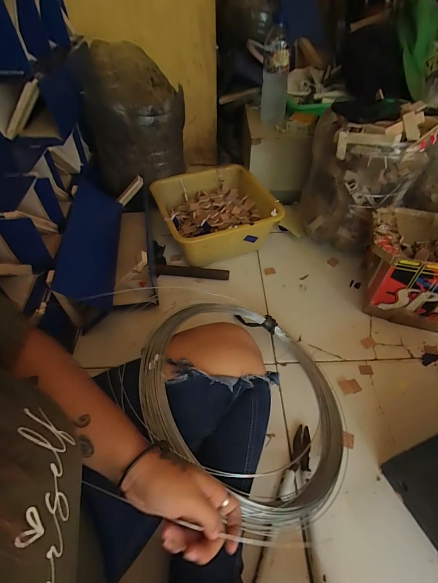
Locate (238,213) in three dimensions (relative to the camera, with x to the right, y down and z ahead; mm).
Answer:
(50, -196, 767)

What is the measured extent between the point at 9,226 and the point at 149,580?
0.55m

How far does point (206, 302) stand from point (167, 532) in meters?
0.35

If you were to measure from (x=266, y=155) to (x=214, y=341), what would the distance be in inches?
24.29

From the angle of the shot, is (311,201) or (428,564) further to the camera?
(311,201)

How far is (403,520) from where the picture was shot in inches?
16.97

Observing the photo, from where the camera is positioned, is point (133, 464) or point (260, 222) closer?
point (133, 464)

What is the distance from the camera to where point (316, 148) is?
0.71 meters

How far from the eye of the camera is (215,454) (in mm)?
393

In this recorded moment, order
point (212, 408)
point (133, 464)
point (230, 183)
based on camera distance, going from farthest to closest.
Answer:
point (230, 183), point (212, 408), point (133, 464)

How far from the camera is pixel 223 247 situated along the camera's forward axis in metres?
0.72

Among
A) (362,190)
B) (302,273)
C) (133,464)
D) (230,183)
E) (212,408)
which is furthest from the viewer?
(230,183)

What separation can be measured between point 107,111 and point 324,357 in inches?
28.24

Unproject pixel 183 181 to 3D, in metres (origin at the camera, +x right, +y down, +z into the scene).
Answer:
(-0.097, -0.300, 0.831)

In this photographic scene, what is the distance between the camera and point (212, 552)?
0.28 metres

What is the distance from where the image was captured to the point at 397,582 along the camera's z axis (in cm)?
39.4

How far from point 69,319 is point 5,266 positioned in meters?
0.15

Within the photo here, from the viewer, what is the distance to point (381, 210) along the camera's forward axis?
0.61 meters

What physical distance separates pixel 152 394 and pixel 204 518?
0.16 metres

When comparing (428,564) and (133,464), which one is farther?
(428,564)

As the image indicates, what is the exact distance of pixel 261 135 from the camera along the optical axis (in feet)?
2.63

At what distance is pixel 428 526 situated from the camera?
41.6 centimetres

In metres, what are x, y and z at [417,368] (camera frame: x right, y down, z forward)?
(0.378, 0.148, 0.582)
